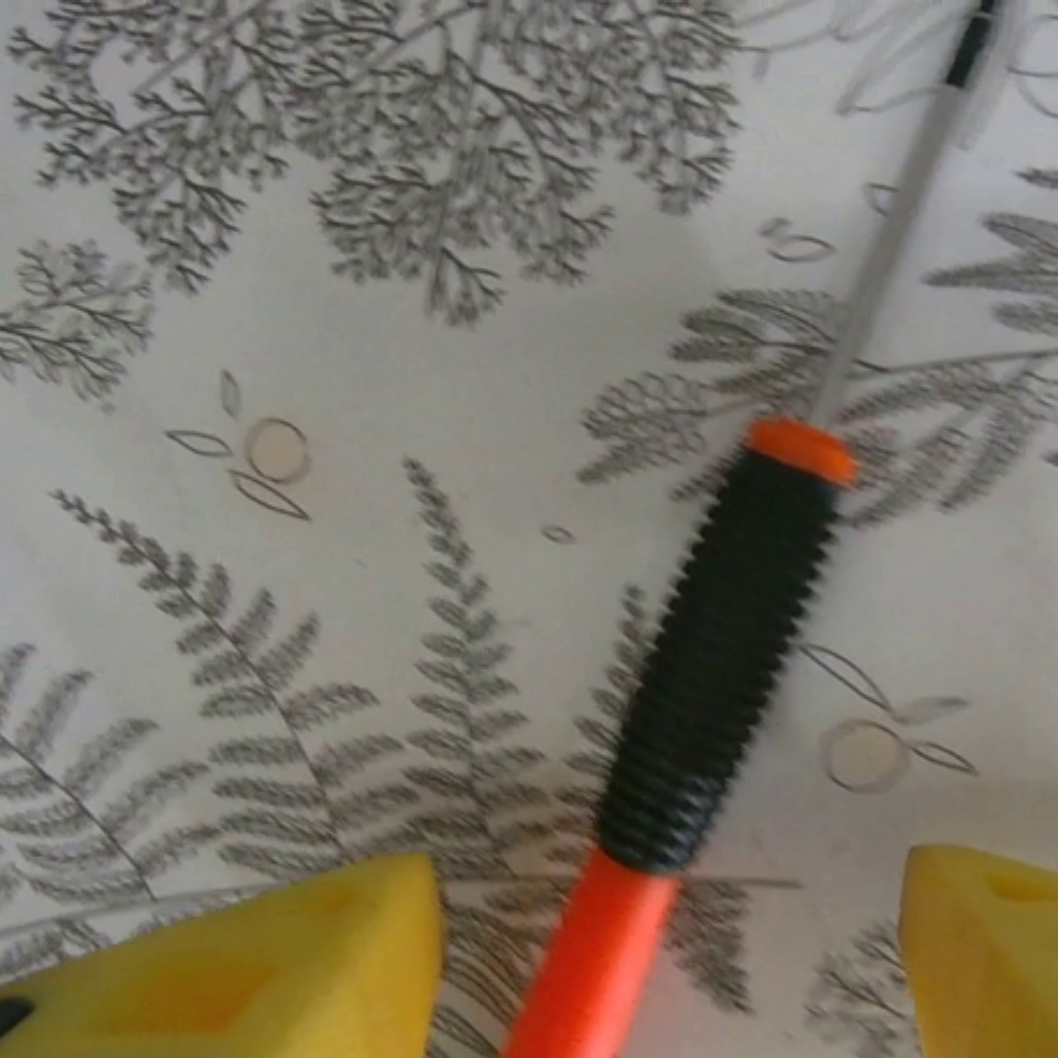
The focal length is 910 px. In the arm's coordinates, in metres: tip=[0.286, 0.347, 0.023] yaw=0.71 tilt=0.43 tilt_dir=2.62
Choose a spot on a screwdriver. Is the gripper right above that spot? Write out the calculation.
Screwdriver: at (714, 660)
Going straight down, the gripper lands at: (673, 899)
Gap right in the picture ≈ 0.005 m
Gap up in the picture ≈ 0.026 m
Picture right, in the arm's axes = (cos(yaw), sin(yaw)) = (cos(0.71), sin(0.71)) = (0.758, 0.652)
Picture up, in the arm's axes = (-sin(yaw), cos(yaw)) = (-0.652, 0.758)
Move = gap right · picture right + gap up · picture up = 0.005 · (0.758, 0.652) + 0.026 · (-0.652, 0.758) = (-0.013, 0.023) m
New position = tip + move = (0.286, 0.347) + (-0.013, 0.023) = (0.273, 0.370) m
Distance to move = √((-0.013)² + 0.023²) = 0.026 m
Lined up (within 0.02 m)? 0.026 ≥ 0.02, so no
